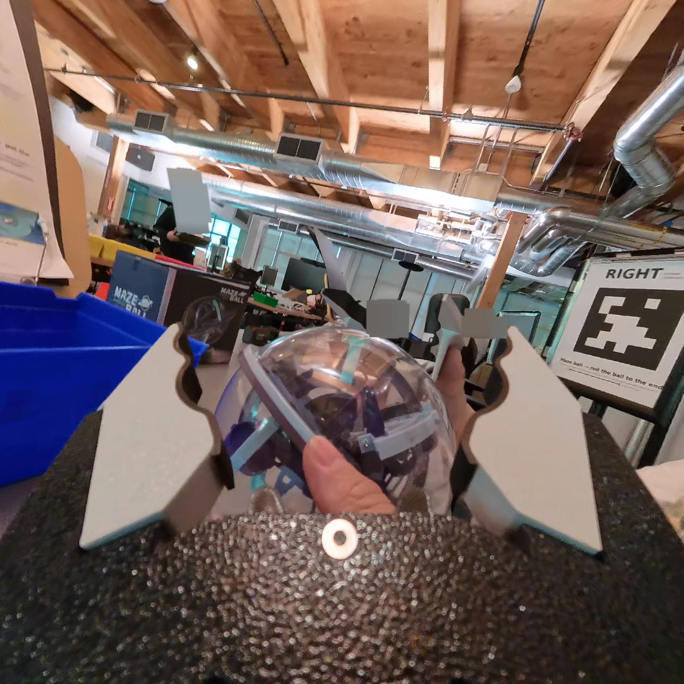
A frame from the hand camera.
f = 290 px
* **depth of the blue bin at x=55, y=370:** 19.0cm
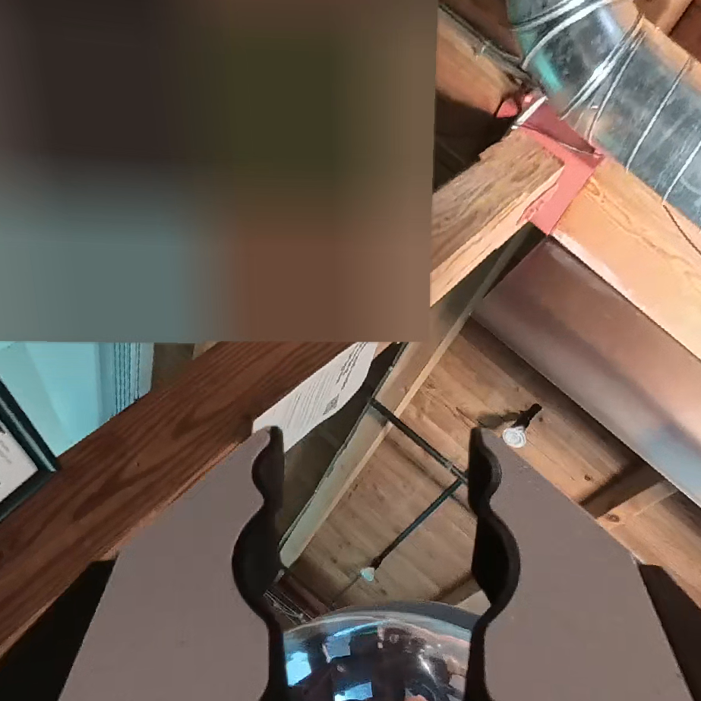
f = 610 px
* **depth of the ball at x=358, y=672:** 17.4cm
